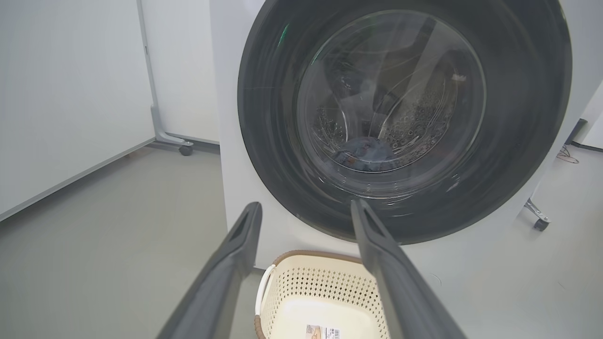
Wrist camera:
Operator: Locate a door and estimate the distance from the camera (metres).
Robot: (x=273, y=132), 0.37 m
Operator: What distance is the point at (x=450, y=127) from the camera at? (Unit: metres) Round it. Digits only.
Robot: 0.36
